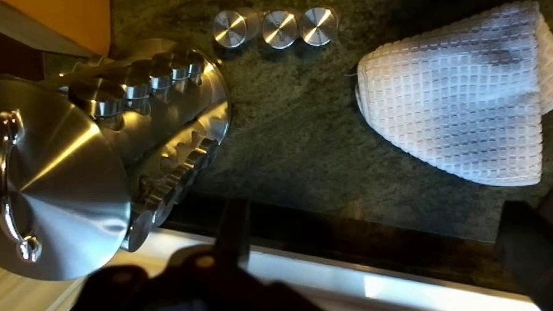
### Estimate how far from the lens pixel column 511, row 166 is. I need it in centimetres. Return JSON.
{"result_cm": 60.2}

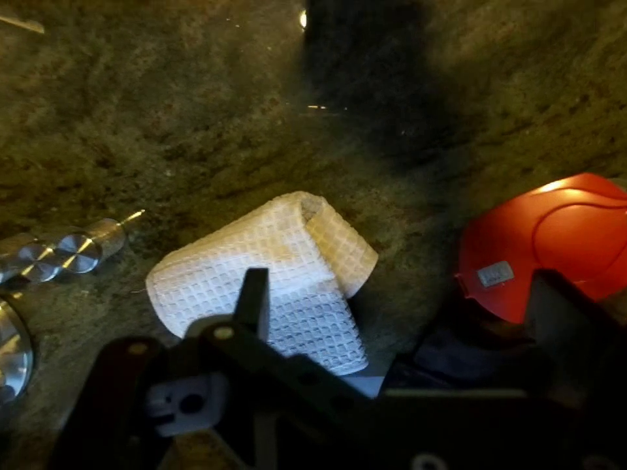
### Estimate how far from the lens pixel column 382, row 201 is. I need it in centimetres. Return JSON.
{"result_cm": 59.9}

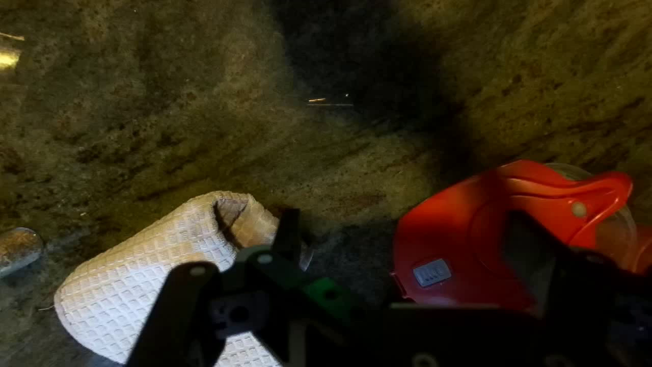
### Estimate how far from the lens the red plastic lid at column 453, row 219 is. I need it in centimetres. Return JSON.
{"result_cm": 36.9}

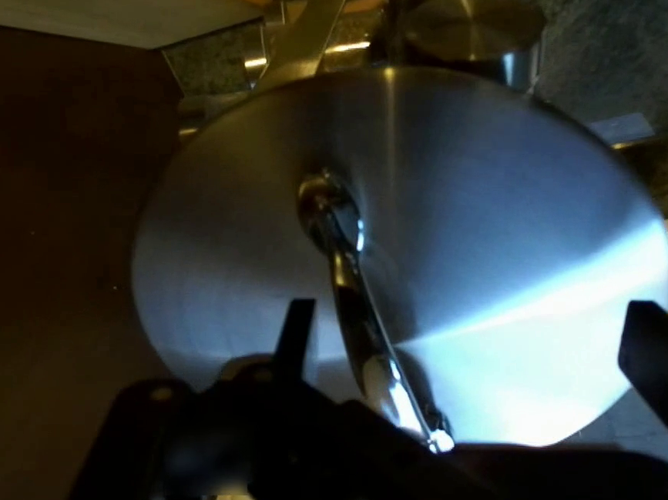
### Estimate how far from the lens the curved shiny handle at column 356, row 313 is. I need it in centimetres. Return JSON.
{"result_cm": 16.5}

